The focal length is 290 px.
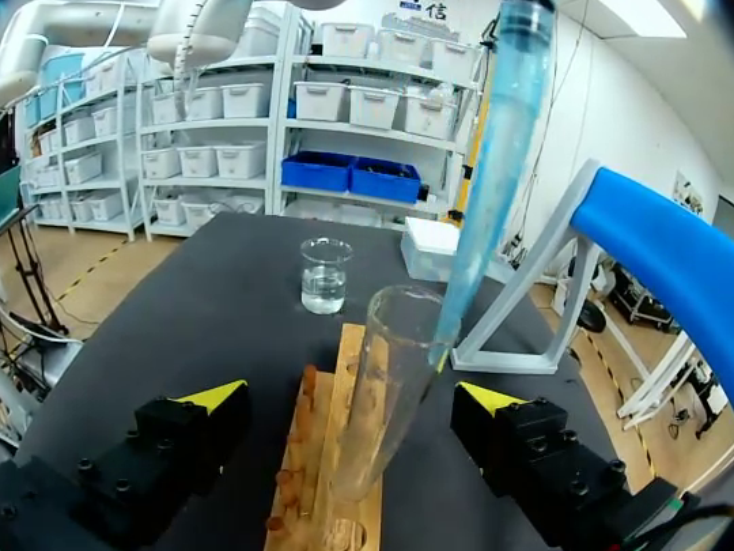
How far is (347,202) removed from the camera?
83.21 inches

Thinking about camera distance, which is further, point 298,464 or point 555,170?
point 555,170

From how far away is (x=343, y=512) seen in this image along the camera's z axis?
4.27 inches

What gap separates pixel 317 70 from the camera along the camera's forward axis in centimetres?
166.3

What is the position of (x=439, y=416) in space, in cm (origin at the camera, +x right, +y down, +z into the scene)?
(7.5, 14.3, 26.0)

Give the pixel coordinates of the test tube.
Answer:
(383,391)

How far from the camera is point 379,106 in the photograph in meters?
1.393

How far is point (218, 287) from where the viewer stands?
0.384 m

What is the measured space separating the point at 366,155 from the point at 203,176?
4.061ft

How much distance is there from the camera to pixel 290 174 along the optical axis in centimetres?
163.5

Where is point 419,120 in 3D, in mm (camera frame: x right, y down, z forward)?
(305, -885, 1453)

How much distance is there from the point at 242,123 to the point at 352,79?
0.847 m

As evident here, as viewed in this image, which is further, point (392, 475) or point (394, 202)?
point (394, 202)

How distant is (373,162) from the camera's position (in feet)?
6.852

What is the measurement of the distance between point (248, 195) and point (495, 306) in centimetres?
211.7

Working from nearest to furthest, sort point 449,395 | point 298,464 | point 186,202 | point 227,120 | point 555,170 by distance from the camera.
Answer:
point 298,464 < point 449,395 < point 227,120 < point 186,202 < point 555,170

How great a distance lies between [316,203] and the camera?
2.070 metres

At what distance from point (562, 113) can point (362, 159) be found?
6.072 ft
